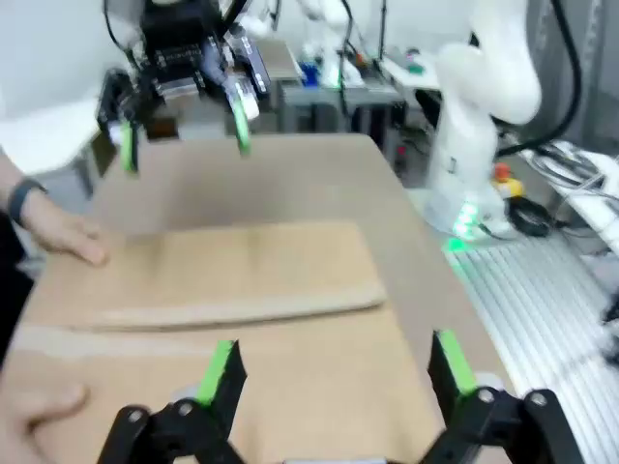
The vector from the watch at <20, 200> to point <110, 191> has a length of 28.4 centimeters.
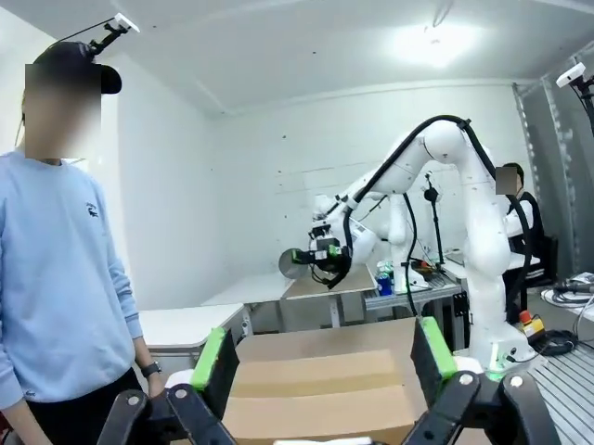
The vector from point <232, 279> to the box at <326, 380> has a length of 294.3 centimeters.
